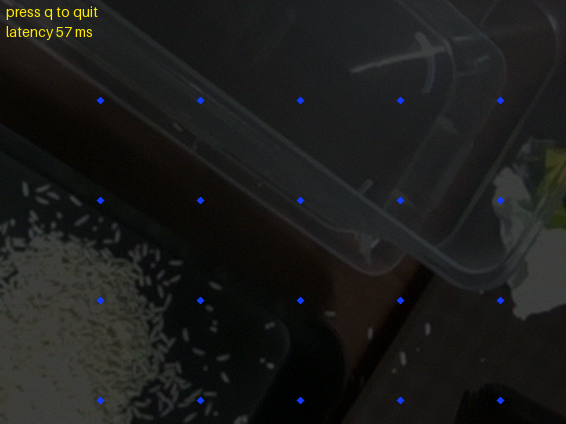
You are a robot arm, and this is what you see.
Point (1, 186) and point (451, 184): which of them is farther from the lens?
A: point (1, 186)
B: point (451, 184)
B
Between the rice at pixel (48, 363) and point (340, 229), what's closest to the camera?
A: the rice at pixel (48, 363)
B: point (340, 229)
A
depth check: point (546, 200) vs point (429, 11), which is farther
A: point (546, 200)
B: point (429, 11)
B
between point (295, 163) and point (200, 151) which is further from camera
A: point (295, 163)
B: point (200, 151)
B
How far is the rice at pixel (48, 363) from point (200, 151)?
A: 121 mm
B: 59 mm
A
